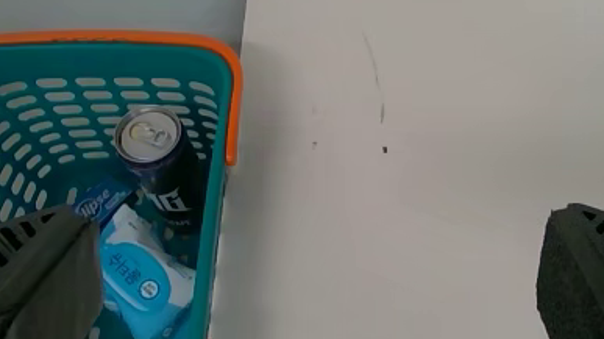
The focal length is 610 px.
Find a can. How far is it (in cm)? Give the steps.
Pixel: (155, 150)
Edges: (141, 185), (194, 150)
Size in pixels = sqrt((194 - 141)^2 + (185 - 150)^2) = 64 px
Real size: about 5.4 cm
Depth = focal length * real size / size in pixels = 610 * 5.4 / 64 = 51.5 cm
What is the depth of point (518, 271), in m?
0.456
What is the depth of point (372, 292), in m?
0.448
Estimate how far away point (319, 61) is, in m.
0.541
